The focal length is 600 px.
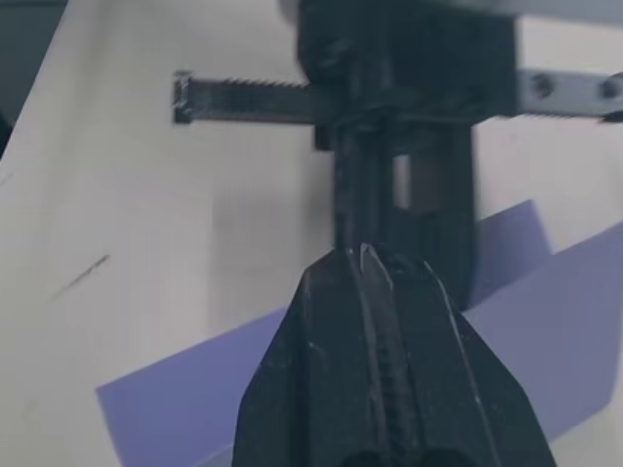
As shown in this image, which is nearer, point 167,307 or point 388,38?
point 388,38

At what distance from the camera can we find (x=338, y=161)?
14.1 centimetres

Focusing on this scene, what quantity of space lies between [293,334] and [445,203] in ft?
0.25

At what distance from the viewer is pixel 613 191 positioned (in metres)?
0.24

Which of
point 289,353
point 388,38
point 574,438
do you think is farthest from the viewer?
point 574,438

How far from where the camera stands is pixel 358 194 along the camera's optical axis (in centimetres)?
13.6

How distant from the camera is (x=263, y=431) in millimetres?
63

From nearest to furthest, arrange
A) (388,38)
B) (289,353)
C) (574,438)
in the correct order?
(289,353) → (388,38) → (574,438)

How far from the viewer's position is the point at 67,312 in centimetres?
18.7

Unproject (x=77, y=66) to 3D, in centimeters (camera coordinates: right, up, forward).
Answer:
(-9.3, 6.6, 23.2)

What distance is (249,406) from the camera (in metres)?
0.07

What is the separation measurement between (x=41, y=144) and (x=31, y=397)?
0.09 metres

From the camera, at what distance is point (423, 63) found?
0.13m

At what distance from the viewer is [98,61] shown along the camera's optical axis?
23.4 centimetres

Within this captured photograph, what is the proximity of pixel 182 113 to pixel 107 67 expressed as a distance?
113 millimetres

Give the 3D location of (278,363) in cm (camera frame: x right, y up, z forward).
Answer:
(-0.4, -1.5, 7.0)

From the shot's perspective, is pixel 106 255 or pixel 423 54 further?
pixel 106 255

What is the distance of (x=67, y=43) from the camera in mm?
236

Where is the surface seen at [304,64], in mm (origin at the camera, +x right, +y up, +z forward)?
(-2, 42, 146)

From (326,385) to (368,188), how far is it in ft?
0.25

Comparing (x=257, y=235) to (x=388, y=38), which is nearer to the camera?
(x=388, y=38)

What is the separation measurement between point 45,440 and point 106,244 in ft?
0.21
